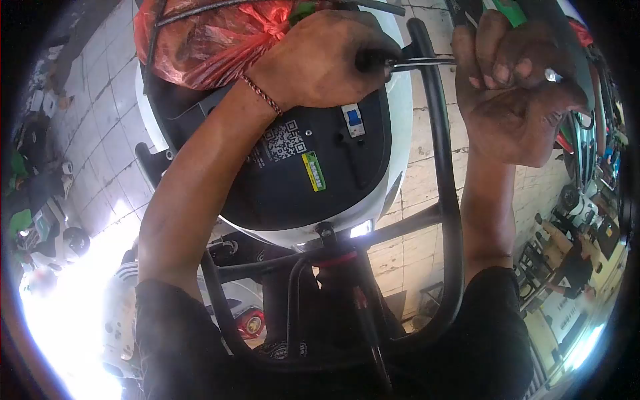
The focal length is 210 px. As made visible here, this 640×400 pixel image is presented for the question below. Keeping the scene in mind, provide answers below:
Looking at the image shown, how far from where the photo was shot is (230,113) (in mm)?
136

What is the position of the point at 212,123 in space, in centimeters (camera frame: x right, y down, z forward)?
(-8.6, -5.9, 14.0)

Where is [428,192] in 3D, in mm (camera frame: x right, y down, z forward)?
(706, -35, 1216)

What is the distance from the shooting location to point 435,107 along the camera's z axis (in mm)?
181

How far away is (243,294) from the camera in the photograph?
65.9 cm

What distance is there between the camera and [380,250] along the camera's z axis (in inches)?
55.70

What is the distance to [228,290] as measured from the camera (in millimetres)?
627

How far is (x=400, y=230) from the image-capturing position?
284 mm

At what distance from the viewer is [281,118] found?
20.1 cm

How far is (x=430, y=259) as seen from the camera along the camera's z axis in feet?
5.237

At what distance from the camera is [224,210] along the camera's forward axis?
25.1 centimetres
